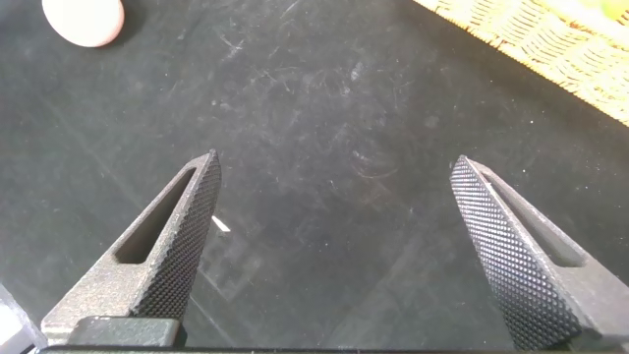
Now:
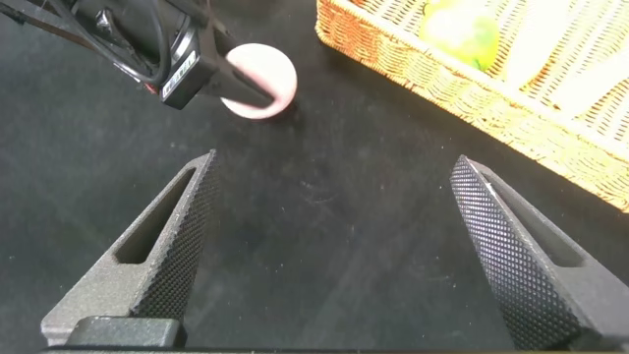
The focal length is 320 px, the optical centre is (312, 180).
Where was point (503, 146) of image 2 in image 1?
[616, 124]
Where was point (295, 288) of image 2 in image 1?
[339, 271]
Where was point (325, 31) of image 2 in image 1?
out of view
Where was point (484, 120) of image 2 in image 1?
[595, 89]
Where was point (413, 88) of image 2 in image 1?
[501, 45]
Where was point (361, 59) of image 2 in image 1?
[437, 8]
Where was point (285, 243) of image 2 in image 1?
[332, 220]
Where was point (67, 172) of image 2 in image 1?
[107, 126]
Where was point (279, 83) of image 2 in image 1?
moved
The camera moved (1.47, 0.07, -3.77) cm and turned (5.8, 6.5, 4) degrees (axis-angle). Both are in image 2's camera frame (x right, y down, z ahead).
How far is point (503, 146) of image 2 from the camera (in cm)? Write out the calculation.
In image 1: (616, 124)
Lens distortion: small
Without the rotation = (616, 124) rotated by (-5.8, -6.5, -4) degrees = (547, 143)
Disparity in x = 547 - 503 = 44 px
Pixels from centre = 547 - 312 = 235 px
Depth = (focal length * move right - pixels from centre * move ahead) / disparity = (320 * 1.47 - 235 * (-3.77)) / 44 = (470.4 - (-885.95)) / 44 = 1356.35 / 44 = 30.8 cm
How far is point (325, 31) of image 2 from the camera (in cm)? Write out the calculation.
In image 1: out of view, so can't triangulate
Estimated depth ≈ 33.9 cm
